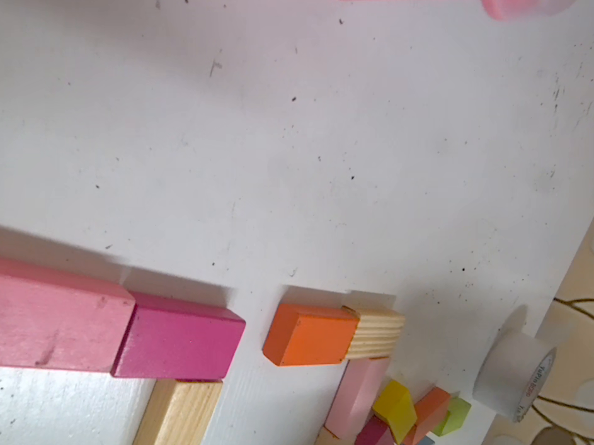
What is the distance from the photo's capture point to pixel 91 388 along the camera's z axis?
151mm

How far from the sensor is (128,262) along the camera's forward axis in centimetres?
15.0

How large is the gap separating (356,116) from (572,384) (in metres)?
0.661

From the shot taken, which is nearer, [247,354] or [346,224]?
[247,354]

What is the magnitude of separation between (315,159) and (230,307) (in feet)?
0.255

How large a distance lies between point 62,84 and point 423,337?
34.7 cm

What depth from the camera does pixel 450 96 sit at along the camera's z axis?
288 millimetres

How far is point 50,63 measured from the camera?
0.114 meters

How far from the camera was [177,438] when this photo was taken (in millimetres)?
176

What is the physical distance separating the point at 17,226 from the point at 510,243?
1.473 feet

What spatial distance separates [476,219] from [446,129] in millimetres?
112

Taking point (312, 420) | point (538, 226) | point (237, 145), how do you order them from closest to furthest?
point (237, 145) → point (312, 420) → point (538, 226)

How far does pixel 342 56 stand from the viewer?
0.207m

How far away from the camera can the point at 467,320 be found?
45.1 cm

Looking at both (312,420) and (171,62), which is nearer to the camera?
(171,62)

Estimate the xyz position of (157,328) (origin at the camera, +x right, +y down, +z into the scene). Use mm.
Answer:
(-53, 38, 150)

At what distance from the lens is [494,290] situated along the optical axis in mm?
480

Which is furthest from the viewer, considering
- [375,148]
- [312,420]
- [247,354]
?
[312,420]

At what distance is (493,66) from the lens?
0.318 meters

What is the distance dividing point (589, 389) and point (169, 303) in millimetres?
730

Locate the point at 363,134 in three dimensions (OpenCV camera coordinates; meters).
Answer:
(0.031, -0.041, 0.236)

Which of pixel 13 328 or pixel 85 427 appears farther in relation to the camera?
pixel 85 427

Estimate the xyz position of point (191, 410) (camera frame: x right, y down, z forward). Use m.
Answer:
(-0.047, 0.080, 0.178)
